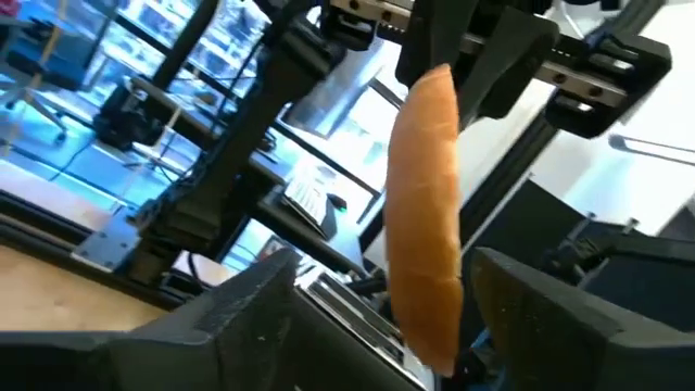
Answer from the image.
Is the bagel at (426, 206) left or right of the gripper, and by how much? (Unit: metres) A rough figure will do. Return JSON. Positive means left.
Answer:
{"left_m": -0.01}
Up-down offset from the TCP line to the bagel at (426, 206), per the wrist camera? (Unit: metres) A rough figure will do. Return JSON. Use signs: + is down.
Answer:
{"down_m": -0.02}
Distance of the bagel at (426, 206) from the lens? (Unit: metres) A rough figure will do. Return JSON.
Answer:
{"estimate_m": 0.10}
